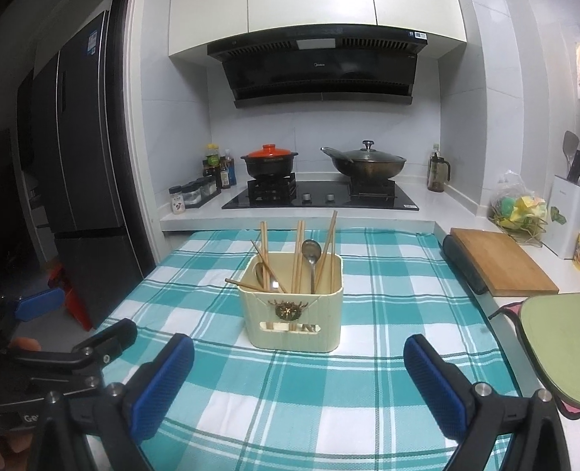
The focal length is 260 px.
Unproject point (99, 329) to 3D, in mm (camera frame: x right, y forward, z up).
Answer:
(-452, 445, -207)

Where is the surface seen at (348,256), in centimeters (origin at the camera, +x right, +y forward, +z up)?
(15.8, 68.2, -5.7)

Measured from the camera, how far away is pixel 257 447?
242 millimetres

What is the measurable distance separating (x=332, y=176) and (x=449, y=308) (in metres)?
1.00

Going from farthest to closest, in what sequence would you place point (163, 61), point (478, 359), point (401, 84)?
point (401, 84)
point (163, 61)
point (478, 359)

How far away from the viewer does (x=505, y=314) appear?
320 mm

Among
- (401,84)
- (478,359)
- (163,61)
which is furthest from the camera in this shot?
(401,84)

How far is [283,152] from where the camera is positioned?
1051mm

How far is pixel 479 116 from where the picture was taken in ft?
2.27

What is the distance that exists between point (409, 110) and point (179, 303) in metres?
1.32

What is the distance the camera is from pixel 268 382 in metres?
0.34

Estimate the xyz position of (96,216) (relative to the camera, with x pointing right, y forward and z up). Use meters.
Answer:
(-0.910, 0.945, 0.112)

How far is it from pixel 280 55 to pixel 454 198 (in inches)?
39.84

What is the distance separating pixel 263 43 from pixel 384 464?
1.24m

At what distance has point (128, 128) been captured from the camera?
735 millimetres

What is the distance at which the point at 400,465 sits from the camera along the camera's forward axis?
7.57 inches

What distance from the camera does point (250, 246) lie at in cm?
78.0

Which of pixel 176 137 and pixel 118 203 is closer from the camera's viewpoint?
pixel 118 203

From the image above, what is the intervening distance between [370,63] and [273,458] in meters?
1.31

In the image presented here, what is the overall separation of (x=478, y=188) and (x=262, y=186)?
0.89 meters

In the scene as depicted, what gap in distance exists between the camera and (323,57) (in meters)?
0.93

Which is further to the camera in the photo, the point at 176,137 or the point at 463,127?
the point at 176,137

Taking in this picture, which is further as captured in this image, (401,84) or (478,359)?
(401,84)
